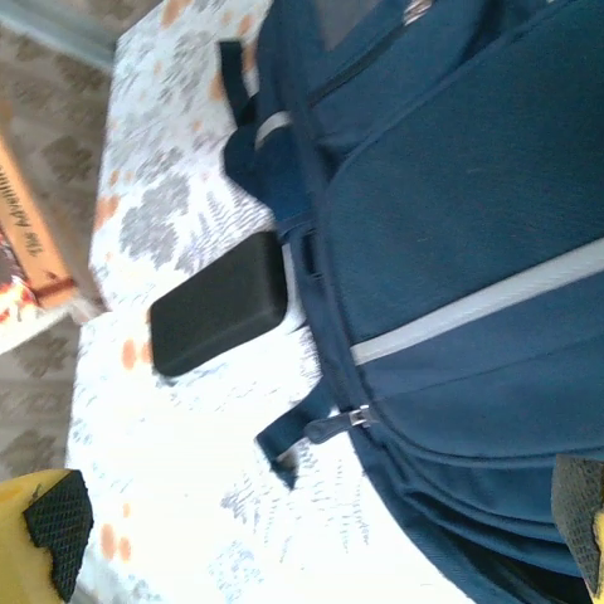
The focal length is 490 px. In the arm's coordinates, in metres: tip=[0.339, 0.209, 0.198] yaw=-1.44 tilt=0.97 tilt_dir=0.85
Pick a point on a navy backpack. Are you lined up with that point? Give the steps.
Navy backpack: at (483, 173)
Where the gripper would land if it went straight down: (535, 453)
Offset right in the image ~ -0.006 m
Offset up in the image ~ 0.105 m
Image right, in the arm's axes = (cos(yaw), sin(yaw)) = (cos(-1.44), sin(-1.44)) = (0.130, -0.991)
Image up, in the arm's axes = (-sin(yaw), cos(yaw)) = (0.991, 0.130)
Move = offset right * image right + offset up * image up = -0.006 * (0.130, -0.991) + 0.105 * (0.991, 0.130) = (0.103, 0.020) m
Goal = tip + move = (0.339, 0.209) + (0.103, 0.020) = (0.442, 0.229) m
Length of the move = sqrt(0.103**2 + 0.020**2) = 0.105 m
Lined up (within 0.02 m)? 0.105 >= 0.02, so no
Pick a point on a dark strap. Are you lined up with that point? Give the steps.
Dark strap: at (279, 437)
Where the gripper would land if it went straight down: (535, 453)
Offset right in the image ~ -0.191 m
Offset up in the image ~ 0.001 m
Image right, in the arm's axes = (cos(yaw), sin(yaw)) = (cos(-1.44), sin(-1.44)) = (0.130, -0.991)
Image up, in the arm's axes = (-sin(yaw), cos(yaw)) = (0.991, 0.130)
Move = offset right * image right + offset up * image up = -0.191 * (0.130, -0.991) + 0.001 * (0.991, 0.130) = (-0.024, 0.189) m
Goal = tip + move = (0.339, 0.209) + (-0.024, 0.189) = (0.315, 0.398) m
Length of the move = sqrt((-0.024)**2 + 0.189**2) = 0.191 m
Lined up (within 0.02 m)? 0.191 >= 0.02, so no
